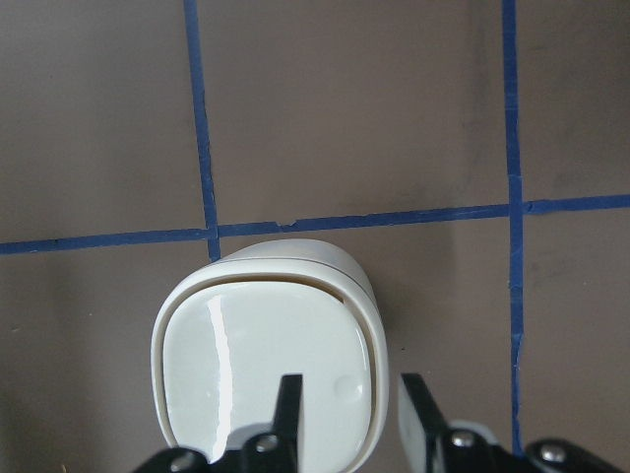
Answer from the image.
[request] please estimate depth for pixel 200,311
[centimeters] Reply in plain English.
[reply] In this image, the depth of pixel 200,311 is roughly 23.9 cm.
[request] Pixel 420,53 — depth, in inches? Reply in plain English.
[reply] Pixel 420,53 appears at a camera distance of 13.6 in.
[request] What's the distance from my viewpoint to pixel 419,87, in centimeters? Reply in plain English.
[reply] Seen from the camera, pixel 419,87 lies at a depth of 34.8 cm.
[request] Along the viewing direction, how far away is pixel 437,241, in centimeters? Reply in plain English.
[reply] Relative to the camera, pixel 437,241 sits at a depth of 36.3 cm.
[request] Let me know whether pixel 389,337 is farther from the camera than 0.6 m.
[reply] nope
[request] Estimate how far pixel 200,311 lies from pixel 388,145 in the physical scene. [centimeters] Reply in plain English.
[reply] The distance separating pixel 388,145 and pixel 200,311 is roughly 19.8 cm.
